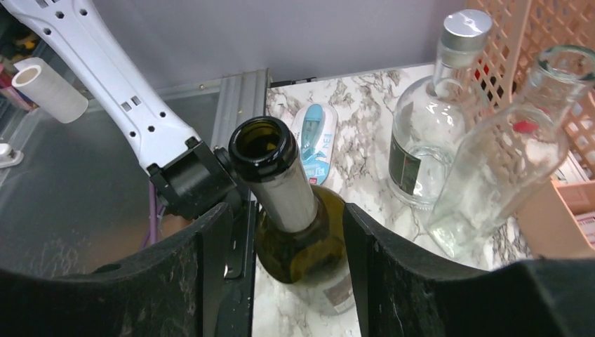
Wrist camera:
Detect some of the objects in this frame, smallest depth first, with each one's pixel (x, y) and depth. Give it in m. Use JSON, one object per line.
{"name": "clear glass bottle", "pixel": [299, 240], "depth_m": 0.179}
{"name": "clear glass bottle", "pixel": [507, 156], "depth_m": 0.213}
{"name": "clear glass bottle", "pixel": [431, 116], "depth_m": 0.283}
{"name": "pink plastic basket", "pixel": [522, 29], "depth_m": 0.300}
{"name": "blue tool in packaging", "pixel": [313, 126], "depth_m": 0.477}
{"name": "white paper roll", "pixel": [38, 81], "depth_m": 0.569}

